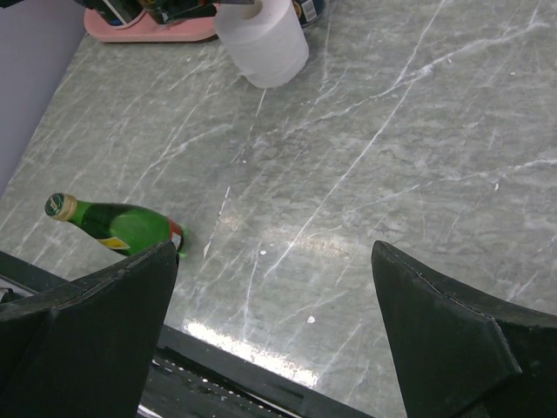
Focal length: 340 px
If a wiper moved leftward across the whole photo, which would it pass later, the bottle seen at (x=126, y=228) or the paper towel roll? The bottle
If a horizontal line sweeps down the photo from its top edge, which would it touch first, the paper towel roll or the bottle seen at (x=126, y=228)? The paper towel roll
In a horizontally mirrored copy of this shot, the bottle seen at (x=126, y=228) sits on which side of the paper towel roll, right or left? Right
Working up from the photo's lower edge, would the bottle seen at (x=126, y=228) be met later than the paper towel roll? No
